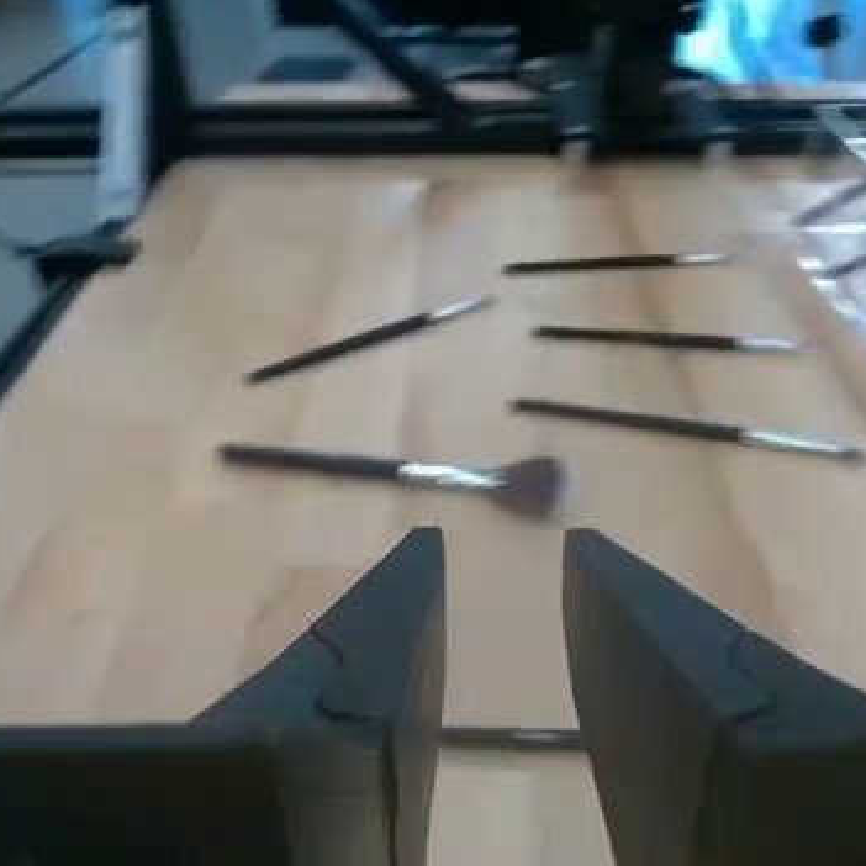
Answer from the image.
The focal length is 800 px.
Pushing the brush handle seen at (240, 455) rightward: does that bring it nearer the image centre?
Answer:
yes
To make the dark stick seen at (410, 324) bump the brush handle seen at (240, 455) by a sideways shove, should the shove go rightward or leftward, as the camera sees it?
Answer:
leftward
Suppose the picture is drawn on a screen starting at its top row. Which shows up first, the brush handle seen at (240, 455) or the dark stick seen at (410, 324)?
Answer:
the dark stick
